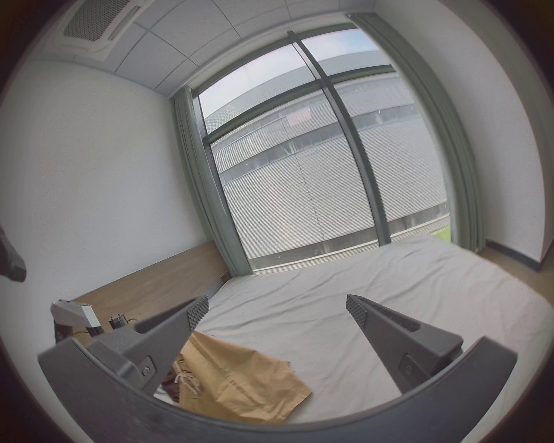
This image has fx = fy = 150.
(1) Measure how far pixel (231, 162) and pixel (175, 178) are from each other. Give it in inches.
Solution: 25.7 in.
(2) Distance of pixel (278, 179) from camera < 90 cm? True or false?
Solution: False.
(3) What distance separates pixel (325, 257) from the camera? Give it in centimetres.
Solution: 139.9 cm.
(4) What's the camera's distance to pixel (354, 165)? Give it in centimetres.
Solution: 123.2 cm.
